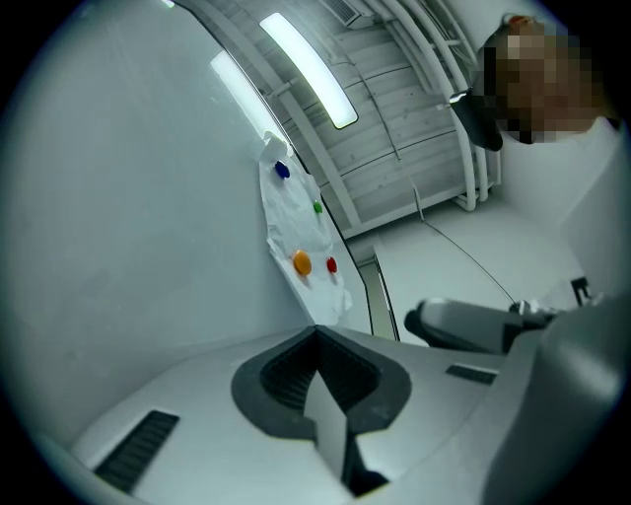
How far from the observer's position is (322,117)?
1.114 meters

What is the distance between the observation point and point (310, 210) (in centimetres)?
26.4

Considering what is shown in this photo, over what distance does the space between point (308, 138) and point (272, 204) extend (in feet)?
4.279

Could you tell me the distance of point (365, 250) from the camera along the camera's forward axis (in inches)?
63.10

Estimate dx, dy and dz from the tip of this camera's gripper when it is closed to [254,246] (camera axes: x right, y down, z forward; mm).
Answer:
(-61, -59, 14)

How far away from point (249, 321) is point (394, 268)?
4.328 feet

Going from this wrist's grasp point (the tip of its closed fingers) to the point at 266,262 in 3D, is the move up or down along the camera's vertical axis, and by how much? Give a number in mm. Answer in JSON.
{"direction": "up", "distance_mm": 43}

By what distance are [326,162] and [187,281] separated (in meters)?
1.426

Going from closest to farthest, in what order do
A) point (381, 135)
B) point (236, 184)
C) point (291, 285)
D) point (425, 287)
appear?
point (236, 184) < point (291, 285) < point (425, 287) < point (381, 135)

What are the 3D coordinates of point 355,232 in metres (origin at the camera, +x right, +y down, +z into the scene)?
(0.448, -0.223, 1.642)

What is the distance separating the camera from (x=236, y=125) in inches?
5.70

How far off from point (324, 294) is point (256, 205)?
13.9 centimetres

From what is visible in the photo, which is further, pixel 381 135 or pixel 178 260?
pixel 381 135

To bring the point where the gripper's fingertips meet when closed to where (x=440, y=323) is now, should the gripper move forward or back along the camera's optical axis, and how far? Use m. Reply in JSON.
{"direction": "back", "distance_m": 0.033}

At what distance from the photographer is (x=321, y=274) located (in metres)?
0.214

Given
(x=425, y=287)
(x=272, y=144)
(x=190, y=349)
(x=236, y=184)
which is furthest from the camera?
(x=425, y=287)

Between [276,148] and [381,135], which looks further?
[381,135]

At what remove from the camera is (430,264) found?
1.016m

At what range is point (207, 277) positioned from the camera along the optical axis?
0.077m

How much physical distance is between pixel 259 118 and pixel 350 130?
137.8cm

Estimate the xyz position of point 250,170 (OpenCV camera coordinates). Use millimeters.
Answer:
(-74, -94, 150)

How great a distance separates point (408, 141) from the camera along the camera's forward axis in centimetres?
113.4

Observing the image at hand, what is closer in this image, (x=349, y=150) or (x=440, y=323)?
(x=440, y=323)

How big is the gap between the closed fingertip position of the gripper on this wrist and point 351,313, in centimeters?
22.7

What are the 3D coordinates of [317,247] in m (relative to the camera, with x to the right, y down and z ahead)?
(0.003, -0.008, 0.234)

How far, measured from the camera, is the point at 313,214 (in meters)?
0.272

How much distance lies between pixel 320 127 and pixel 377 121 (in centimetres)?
53.8
